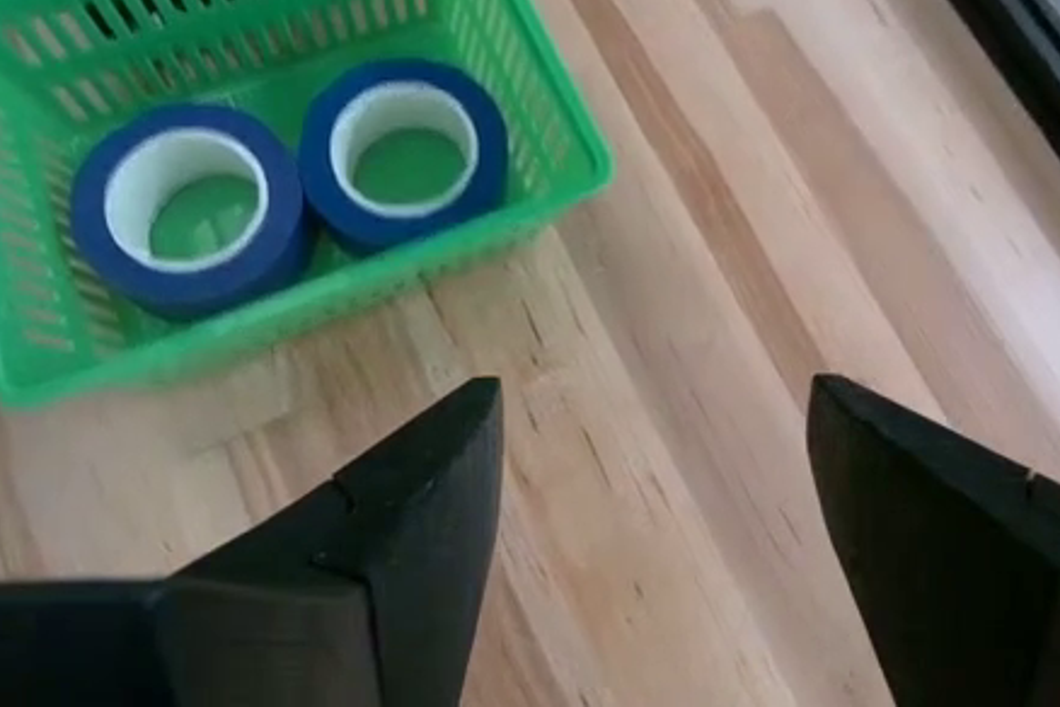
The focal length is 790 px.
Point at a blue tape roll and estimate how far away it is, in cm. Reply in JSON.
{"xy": [187, 141], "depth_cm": 22.6}
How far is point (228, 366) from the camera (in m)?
0.231
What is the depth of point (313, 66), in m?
0.263
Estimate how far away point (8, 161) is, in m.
0.207
